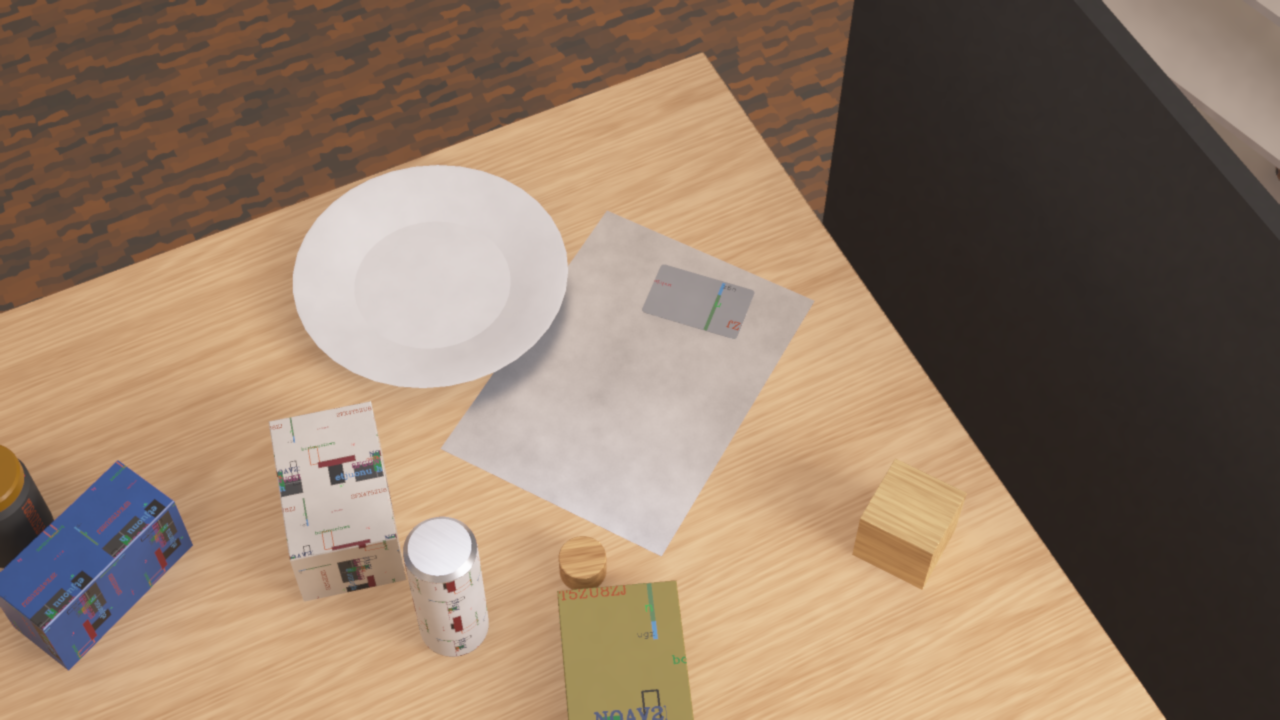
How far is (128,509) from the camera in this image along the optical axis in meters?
1.392

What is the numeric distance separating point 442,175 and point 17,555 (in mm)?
489

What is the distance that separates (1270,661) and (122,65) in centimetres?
171.9

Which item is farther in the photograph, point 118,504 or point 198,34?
point 198,34

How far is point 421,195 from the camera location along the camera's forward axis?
1635mm

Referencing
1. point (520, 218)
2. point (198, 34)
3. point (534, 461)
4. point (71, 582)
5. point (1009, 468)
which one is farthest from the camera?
point (198, 34)

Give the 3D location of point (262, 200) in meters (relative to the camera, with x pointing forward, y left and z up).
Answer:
(2.412, 0.494, 0.209)

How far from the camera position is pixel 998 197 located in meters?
1.692

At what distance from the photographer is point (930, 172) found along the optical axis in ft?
5.914

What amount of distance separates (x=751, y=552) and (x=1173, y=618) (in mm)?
473

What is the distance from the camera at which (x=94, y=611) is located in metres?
1.383

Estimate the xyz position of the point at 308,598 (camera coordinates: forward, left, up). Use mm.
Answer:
(1427, 257, -185)

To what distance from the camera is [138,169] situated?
2440 millimetres

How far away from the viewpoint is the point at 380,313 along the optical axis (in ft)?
5.169

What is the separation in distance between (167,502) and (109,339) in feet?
0.755

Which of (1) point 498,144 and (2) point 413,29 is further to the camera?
(2) point 413,29

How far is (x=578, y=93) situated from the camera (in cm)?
251.6
